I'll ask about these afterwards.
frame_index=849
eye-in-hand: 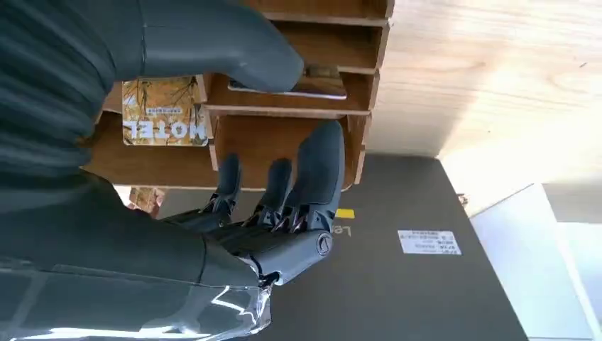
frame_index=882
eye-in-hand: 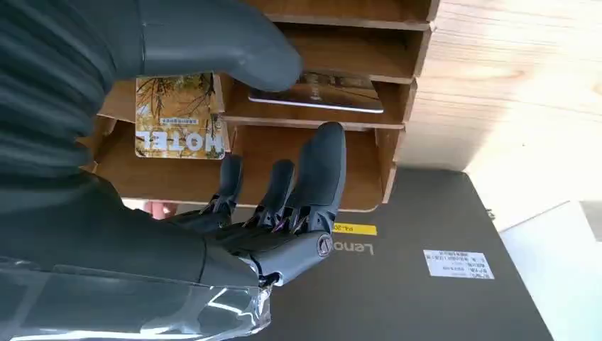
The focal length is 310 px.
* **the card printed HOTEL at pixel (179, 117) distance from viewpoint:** 7 inches.
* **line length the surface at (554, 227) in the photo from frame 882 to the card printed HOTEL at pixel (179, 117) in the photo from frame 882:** 25 inches.
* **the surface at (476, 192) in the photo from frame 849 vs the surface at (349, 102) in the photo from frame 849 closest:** The surface at (349, 102) in the photo from frame 849.
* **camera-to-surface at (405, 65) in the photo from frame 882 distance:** 7 inches.
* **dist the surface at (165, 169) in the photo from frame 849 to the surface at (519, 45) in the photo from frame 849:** 13 inches.
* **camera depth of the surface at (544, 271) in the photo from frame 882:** 21 inches.
